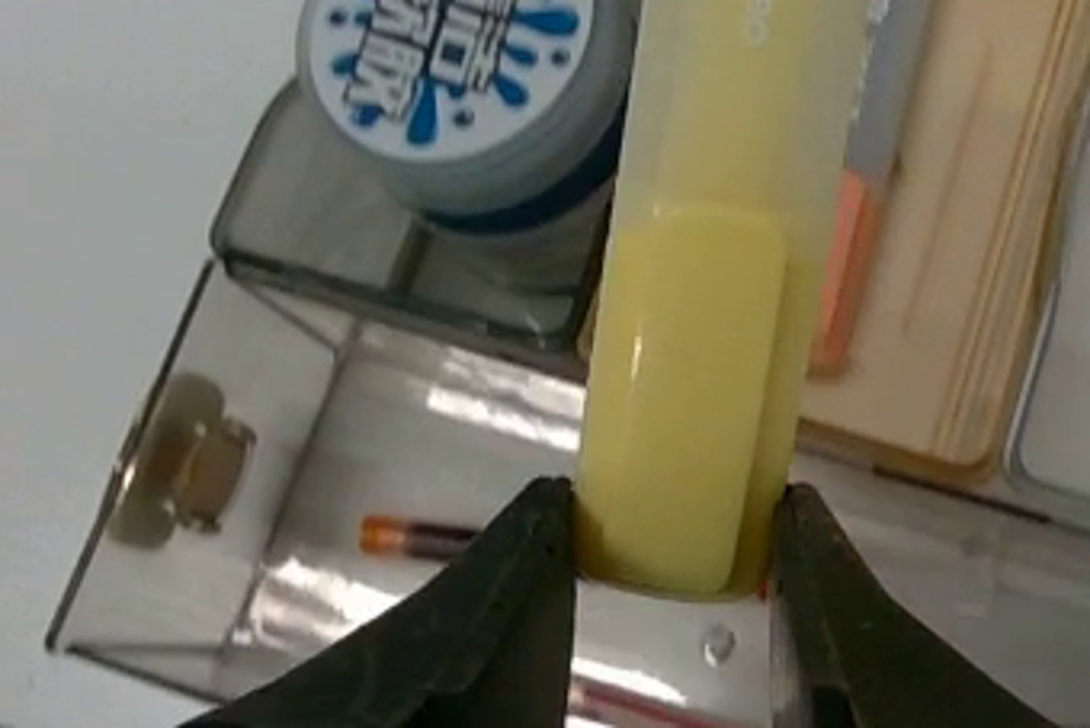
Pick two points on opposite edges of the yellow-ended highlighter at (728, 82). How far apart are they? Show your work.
True size ≈ 2.3 cm
Edges: (636, 69), (851, 100)
Size in pixels = √((851 - 636)² + (100 - 69)²) = 217 px
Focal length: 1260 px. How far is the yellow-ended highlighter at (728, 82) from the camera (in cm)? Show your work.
Distance = focal length × true size / size in pixels = 1260 × 2.3 / 217 = 13.4 cm
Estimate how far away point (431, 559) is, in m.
0.289
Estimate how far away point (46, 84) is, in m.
0.334
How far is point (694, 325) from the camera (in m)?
0.131
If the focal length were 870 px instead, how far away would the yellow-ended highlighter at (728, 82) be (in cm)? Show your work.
Distance = focal length × true size / size in pixels = 870 × 2.3 / 217 = 9.2 cm
